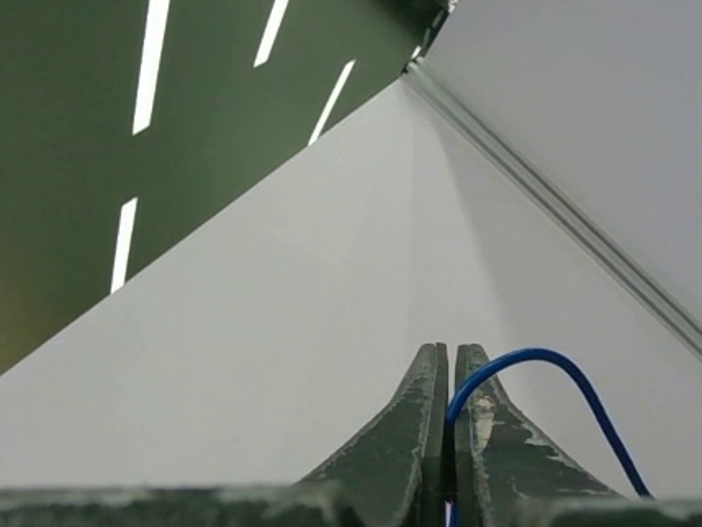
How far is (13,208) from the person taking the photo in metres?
2.493

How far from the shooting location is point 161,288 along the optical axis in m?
0.805

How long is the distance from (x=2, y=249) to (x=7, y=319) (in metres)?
0.407

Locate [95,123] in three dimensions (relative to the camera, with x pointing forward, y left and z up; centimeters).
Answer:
(248.0, 82.4, 46.0)

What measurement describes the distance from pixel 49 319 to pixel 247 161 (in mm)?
1053

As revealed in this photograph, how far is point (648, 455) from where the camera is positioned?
883 mm

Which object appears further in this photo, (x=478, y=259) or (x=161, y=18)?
(x=161, y=18)

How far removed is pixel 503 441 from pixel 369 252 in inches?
31.68

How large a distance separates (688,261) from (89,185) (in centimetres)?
224.6

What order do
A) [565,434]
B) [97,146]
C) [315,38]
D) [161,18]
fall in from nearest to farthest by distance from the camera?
[565,434], [161,18], [97,146], [315,38]

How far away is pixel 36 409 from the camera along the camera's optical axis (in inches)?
28.34

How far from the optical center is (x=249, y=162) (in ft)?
11.052

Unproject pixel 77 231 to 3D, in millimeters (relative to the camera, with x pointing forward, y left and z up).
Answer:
(2824, 1002, 118)

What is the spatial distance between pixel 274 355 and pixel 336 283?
4.70 inches

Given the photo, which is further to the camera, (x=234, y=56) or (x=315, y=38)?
(x=315, y=38)

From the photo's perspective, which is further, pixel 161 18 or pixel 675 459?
pixel 161 18

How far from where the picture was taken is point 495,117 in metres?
1.015

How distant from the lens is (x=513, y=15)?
89.9cm

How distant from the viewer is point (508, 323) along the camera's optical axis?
905 mm

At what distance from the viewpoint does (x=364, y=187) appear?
3.080 feet

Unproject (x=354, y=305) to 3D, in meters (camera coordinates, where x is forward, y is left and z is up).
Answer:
(0.854, -0.007, -0.050)

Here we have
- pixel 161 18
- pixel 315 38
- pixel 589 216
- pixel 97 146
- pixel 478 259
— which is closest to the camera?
pixel 478 259

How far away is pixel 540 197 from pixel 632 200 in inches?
5.30
